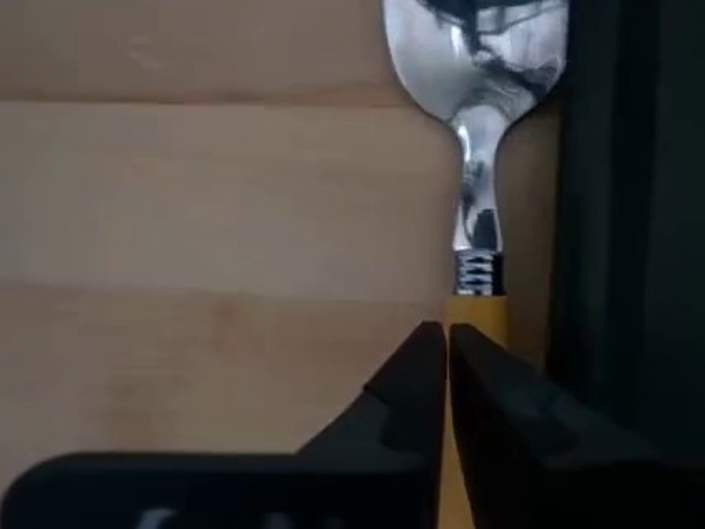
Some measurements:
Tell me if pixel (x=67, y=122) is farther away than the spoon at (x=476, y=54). yes
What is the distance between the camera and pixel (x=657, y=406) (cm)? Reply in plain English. The z-distance from the camera to pixel (x=657, y=406) is 11.4 cm.
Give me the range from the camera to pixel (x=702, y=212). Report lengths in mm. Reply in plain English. Pixel (x=702, y=212) lies at roughly 115 mm from the camera.
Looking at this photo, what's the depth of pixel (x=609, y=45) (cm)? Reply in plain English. Pixel (x=609, y=45) lies at roughly 11.8 cm from the camera.
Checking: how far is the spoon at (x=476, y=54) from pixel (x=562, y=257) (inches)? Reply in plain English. The distance of the spoon at (x=476, y=54) from pixel (x=562, y=257) is about 2.0 in.
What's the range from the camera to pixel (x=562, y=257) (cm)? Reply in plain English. Looking through the camera, pixel (x=562, y=257) is about 12.0 cm away.
